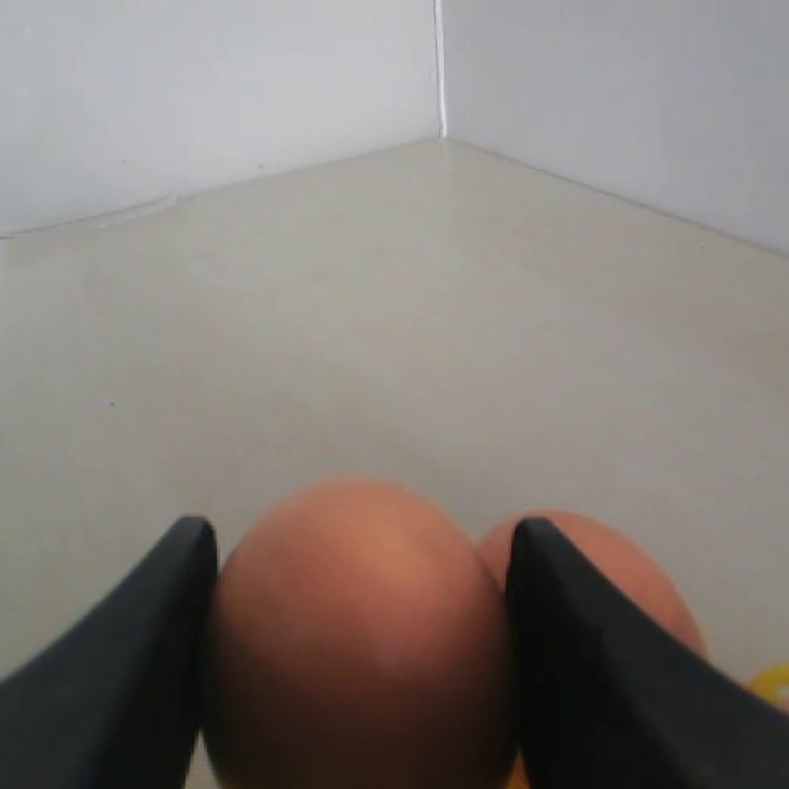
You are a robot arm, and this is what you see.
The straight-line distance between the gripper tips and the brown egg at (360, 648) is 1.2 in.
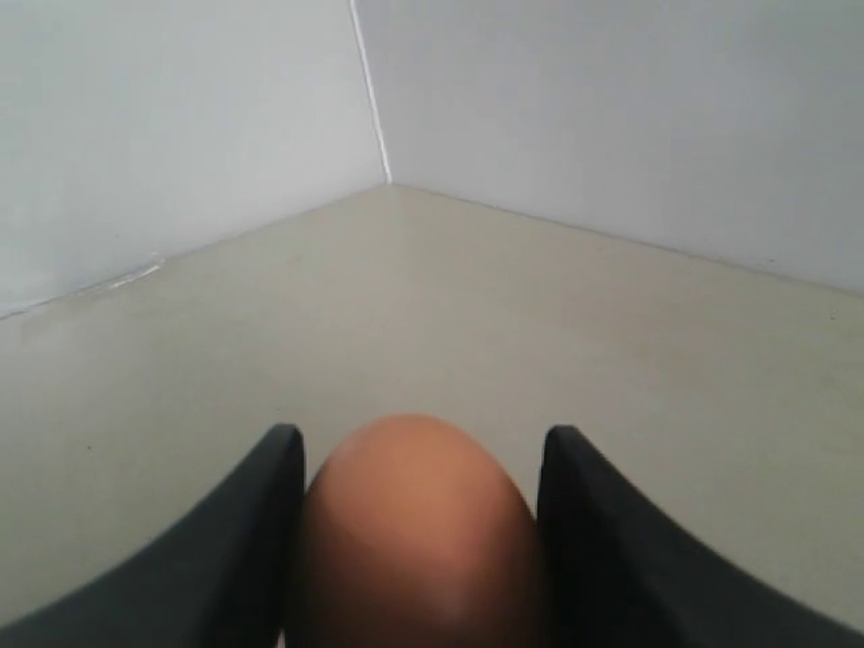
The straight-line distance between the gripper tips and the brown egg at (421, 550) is 1.2 in.
